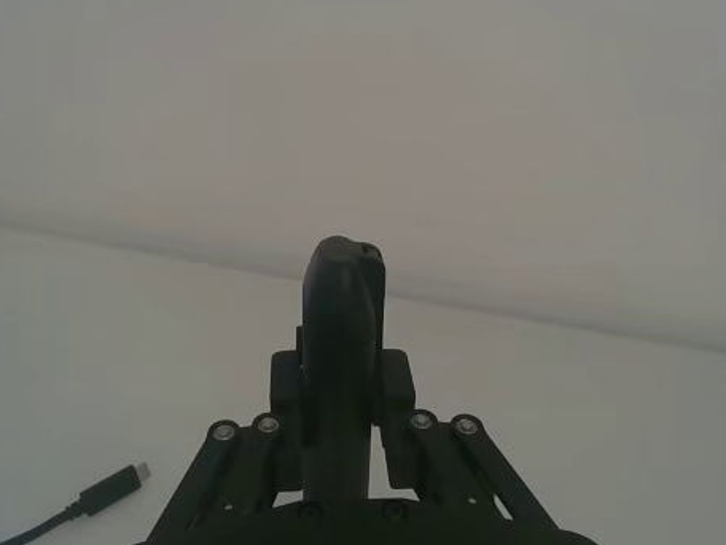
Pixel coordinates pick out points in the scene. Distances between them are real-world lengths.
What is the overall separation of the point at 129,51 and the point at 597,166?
374 mm

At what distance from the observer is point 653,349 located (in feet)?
1.510

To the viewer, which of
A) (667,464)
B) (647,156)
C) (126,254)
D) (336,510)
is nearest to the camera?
(336,510)

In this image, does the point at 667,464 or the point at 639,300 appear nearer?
the point at 667,464

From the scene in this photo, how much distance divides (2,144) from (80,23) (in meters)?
0.157

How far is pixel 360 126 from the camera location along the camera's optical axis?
0.476 m

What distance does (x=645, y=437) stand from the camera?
37.5 centimetres

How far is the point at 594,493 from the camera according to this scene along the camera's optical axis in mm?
333

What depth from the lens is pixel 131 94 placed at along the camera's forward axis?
510 mm

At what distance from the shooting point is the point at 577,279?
485 millimetres

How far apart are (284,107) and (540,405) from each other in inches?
11.18

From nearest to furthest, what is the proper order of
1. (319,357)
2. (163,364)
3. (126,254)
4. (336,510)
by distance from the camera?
(336,510) < (319,357) < (163,364) < (126,254)

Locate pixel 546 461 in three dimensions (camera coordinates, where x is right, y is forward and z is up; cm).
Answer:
(9.8, 35.1, -10.1)

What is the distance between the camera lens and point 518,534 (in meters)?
0.112

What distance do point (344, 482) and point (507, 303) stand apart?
1.209 ft

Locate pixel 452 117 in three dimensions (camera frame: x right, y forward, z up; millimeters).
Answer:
(65, 455, 113)

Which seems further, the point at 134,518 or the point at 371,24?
the point at 371,24

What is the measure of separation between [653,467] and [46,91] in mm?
541

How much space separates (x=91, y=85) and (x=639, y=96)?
429 mm

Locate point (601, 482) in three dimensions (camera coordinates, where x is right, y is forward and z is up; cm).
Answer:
(12.3, 34.0, -10.8)

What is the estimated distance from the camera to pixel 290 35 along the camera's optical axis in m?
0.457

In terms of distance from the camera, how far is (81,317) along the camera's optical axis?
443 millimetres

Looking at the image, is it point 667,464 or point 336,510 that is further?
point 667,464
